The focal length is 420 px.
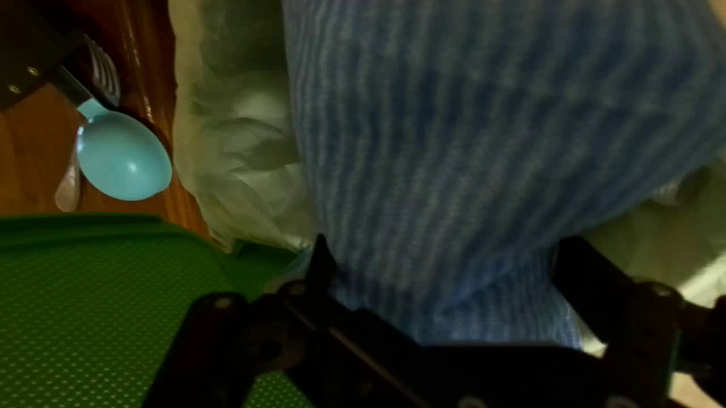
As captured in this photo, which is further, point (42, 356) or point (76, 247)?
point (76, 247)

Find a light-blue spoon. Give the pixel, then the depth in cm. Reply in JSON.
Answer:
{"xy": [124, 156], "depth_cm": 31.0}

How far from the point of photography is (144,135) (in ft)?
1.02

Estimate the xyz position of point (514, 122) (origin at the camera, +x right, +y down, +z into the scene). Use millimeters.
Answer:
(40, -22, 111)

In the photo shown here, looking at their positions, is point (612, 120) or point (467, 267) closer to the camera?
point (612, 120)

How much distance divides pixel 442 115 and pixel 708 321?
0.293 feet

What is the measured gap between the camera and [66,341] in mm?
162

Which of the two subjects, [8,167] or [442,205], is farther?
[8,167]

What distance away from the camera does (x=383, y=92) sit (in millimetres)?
115

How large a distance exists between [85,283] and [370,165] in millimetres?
142

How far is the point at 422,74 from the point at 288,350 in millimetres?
84

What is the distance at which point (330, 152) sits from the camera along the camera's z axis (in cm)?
13.0

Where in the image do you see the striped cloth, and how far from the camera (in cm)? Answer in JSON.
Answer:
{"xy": [442, 141], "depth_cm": 11.8}

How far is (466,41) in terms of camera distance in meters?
0.11

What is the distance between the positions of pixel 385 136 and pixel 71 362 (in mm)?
147

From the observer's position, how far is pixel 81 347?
6.43 inches

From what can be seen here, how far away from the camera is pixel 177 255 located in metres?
0.21

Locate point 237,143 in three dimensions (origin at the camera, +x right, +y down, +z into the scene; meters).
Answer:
(-0.070, -0.034, 0.227)

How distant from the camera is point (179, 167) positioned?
0.726 feet
